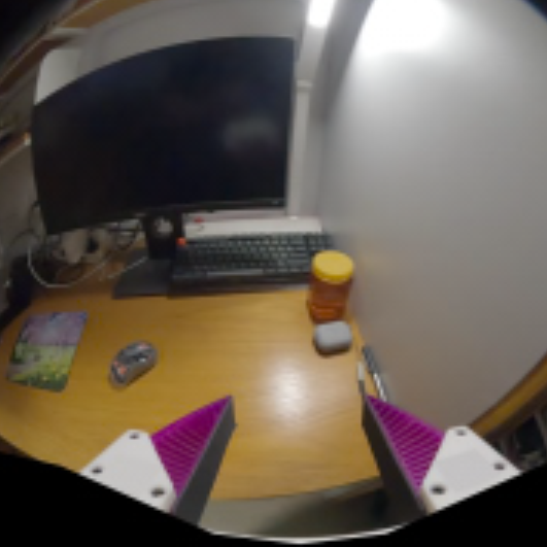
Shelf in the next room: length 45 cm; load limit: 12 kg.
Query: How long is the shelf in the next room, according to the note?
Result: 45 cm
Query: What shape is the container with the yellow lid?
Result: It is roughly cylindrical, with a round lid.
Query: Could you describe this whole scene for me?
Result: A wooden desk stands against a pale wall, with a large dark monitor and a keyboard toward the back. A mouse, a colourful picture mat, a yellow-lidded jar and a few small items sit on the desktop. Two gripper fingers with purple ribbed inner sides reach in from the bottom of the view.
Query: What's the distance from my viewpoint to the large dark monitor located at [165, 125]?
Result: Approx. 38.5 cm.
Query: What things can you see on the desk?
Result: There is a monitor, a keyboard, a mouse, a colourful mat, a jar, a small pale rounded case, some cables and a few pen-like items.
